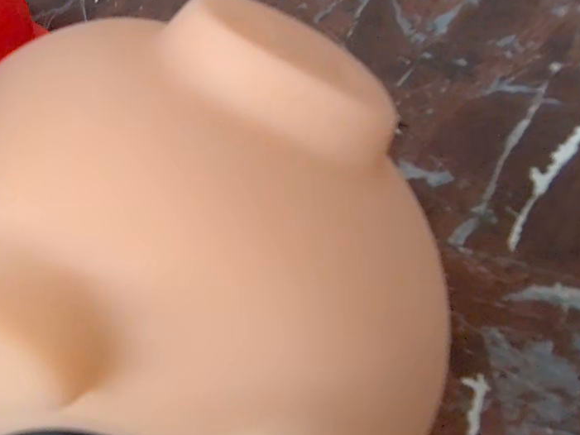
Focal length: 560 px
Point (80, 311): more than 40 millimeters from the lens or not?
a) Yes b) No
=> a
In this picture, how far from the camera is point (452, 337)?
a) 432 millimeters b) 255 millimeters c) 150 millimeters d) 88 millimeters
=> c
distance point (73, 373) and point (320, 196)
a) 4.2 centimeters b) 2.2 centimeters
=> a
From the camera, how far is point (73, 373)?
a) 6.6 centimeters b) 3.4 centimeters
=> a
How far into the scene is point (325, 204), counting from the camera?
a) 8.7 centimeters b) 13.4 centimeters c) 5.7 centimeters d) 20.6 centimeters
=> a
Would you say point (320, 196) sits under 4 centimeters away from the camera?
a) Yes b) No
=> b
